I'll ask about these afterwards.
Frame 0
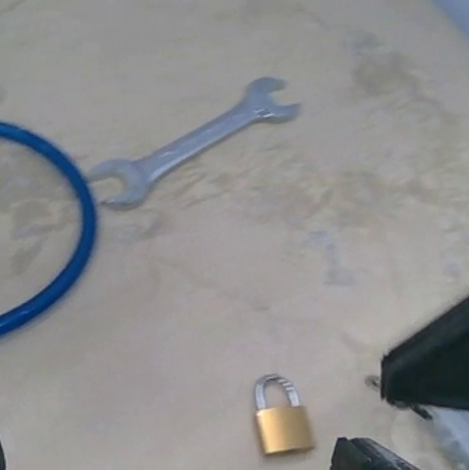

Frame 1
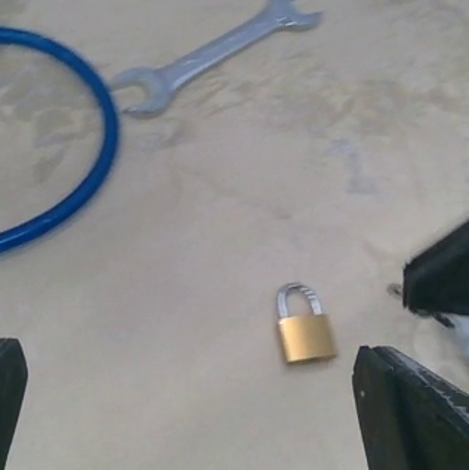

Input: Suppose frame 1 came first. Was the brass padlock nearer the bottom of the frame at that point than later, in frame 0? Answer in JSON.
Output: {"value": "no"}
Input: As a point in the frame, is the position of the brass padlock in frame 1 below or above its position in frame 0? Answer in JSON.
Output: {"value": "above"}
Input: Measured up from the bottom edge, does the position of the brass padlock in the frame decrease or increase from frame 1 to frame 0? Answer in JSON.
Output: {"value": "decrease"}
